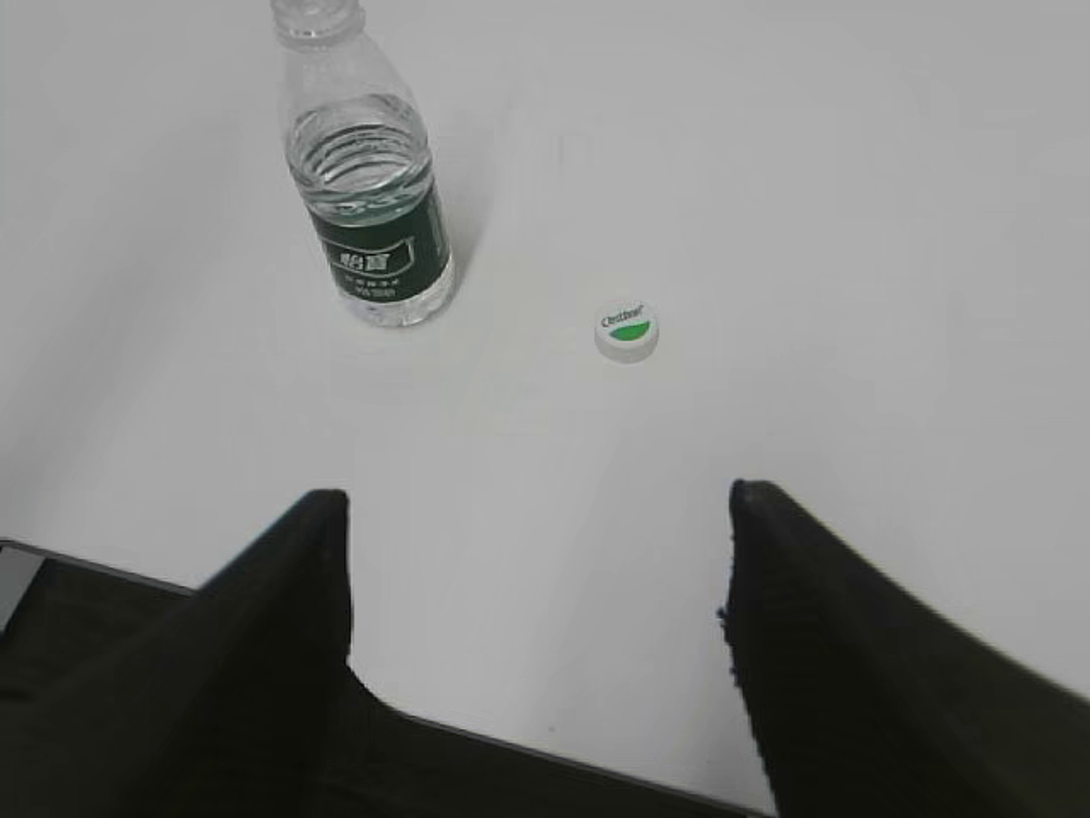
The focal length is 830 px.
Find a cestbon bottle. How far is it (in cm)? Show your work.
Position in the image: (360, 179)
Opposite edges: (292, 173), (428, 145)
Span in pixels = sqrt((428 - 292)^2 + (173 - 145)^2) = 139 px
True span ≈ 5.7 cm
Distance from the camera = focal length * true span / span in pixels = 830 * 5.7 / 139 = 34.0 cm
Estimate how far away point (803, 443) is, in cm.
37.8
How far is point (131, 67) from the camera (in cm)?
52.7
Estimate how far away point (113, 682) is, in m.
0.074
